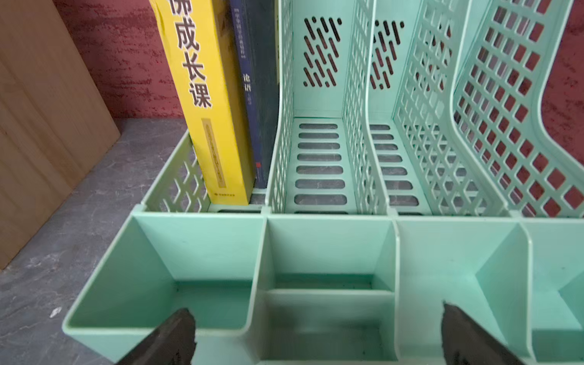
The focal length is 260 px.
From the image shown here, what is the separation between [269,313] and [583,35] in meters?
0.418

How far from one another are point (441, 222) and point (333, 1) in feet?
0.907

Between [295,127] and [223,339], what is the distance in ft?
0.988

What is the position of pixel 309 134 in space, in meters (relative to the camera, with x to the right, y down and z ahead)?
(0.028, -0.066, 0.374)

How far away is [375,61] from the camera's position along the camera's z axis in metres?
0.344

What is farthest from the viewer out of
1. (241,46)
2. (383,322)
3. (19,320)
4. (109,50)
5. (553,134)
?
(109,50)

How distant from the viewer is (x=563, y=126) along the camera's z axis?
28.3 cm

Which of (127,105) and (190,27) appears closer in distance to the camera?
(190,27)

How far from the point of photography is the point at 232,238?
17.6cm

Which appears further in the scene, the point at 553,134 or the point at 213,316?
the point at 553,134

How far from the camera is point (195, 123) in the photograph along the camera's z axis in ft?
0.722

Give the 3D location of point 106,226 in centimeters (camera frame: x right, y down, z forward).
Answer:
(-18.7, 4.1, 28.2)

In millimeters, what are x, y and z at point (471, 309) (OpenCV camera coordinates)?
(132, 87, 179)

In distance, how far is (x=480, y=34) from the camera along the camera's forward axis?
29.4 cm

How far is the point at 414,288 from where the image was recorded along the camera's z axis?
19.2cm

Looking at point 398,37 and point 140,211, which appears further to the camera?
point 398,37

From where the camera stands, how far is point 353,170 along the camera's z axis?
292 millimetres

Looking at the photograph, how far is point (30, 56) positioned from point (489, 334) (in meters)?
0.396

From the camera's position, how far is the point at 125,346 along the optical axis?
0.447ft

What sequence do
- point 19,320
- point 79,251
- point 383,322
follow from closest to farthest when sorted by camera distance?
point 383,322, point 19,320, point 79,251

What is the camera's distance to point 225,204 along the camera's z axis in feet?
0.918

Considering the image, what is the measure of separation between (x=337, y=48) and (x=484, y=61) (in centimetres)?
18.2

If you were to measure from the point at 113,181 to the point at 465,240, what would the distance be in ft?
1.199
